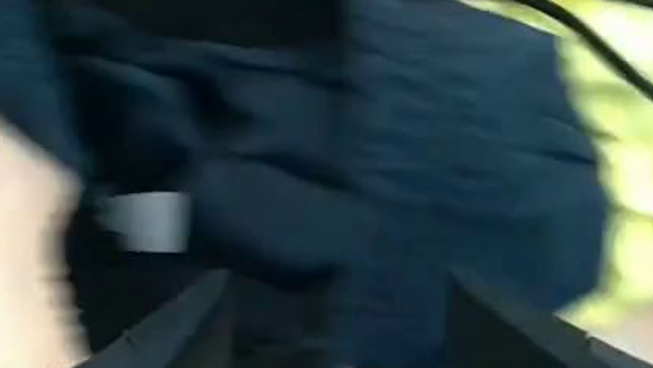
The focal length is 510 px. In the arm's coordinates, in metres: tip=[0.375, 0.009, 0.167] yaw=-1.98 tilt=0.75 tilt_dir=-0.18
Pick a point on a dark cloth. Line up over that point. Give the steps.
Dark cloth: pixel (206, 63)
Where the gripper would land: (381, 361)
Gap right in the image ≈ -0.087 m
Gap up in the image ≈ 0.162 m
Image right, in the arm's axes = (cos(yaw), sin(yaw)) = (cos(-1.98), sin(-1.98)) = (-0.398, -0.917)
Image up, in the arm's axes = (-sin(yaw), cos(yaw)) = (0.917, -0.398)
Move = gap right × image right + gap up × image up = -0.087 × (-0.398, -0.917) + 0.162 × (0.917, -0.398) = (0.183, 0.015) m
New position = tip + move = (0.375, 0.009) + (0.183, 0.015) = (0.558, 0.024) m
Length of the move = √(0.183² + 0.015²) = 0.184 m
Already lined up (within 0.02 m)? 0.184 ≥ 0.02, so no
